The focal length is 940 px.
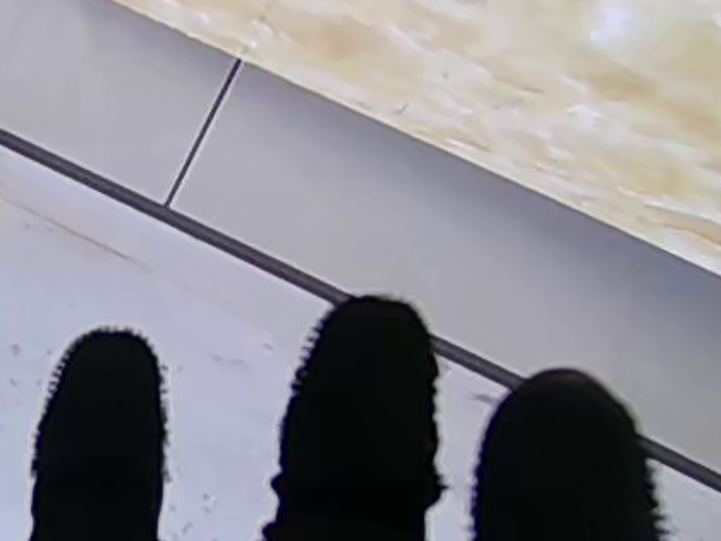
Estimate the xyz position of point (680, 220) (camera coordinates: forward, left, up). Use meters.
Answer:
(0.497, -0.139, 0.020)

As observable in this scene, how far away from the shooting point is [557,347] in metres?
0.575

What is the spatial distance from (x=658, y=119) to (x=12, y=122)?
13.03 inches

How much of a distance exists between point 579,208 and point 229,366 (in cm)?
19.8

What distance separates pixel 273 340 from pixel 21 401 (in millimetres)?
152

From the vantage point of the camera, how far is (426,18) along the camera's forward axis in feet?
1.316

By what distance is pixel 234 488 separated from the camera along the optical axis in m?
0.537

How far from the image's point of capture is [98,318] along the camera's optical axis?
0.530 m

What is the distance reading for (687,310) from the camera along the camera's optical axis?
588 millimetres

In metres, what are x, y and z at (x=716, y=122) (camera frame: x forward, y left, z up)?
(0.390, -0.119, 0.050)

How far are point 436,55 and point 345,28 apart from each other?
1.65 inches

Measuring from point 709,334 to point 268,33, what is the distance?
29.7cm

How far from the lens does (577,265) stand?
0.580 metres

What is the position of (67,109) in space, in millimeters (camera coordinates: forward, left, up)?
(536, 169, 96)

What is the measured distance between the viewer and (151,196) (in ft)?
1.772

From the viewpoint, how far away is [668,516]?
0.577 m

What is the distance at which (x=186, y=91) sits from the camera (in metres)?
0.547
